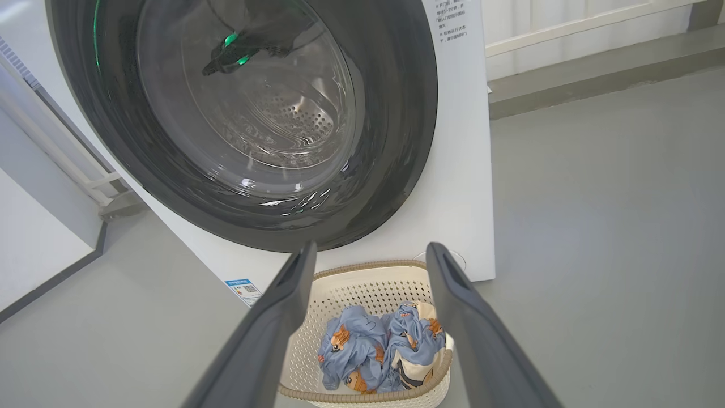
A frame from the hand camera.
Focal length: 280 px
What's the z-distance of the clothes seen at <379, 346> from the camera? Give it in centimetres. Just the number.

44.4

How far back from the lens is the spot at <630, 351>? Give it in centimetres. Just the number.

39.3

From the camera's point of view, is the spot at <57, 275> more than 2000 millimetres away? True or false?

false

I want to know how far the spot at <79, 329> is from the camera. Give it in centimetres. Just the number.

84.3

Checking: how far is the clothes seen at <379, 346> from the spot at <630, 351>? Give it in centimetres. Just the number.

36.9

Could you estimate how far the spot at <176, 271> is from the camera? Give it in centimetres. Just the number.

92.4

